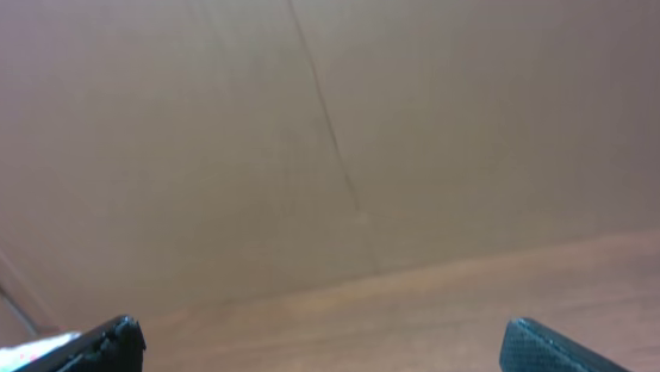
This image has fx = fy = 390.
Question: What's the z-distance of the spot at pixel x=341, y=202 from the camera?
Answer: 70.1 centimetres

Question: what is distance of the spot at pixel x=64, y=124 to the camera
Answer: 71.6 centimetres

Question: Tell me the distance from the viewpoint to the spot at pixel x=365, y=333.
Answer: 60.9 centimetres

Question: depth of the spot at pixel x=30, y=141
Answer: 73.9 centimetres

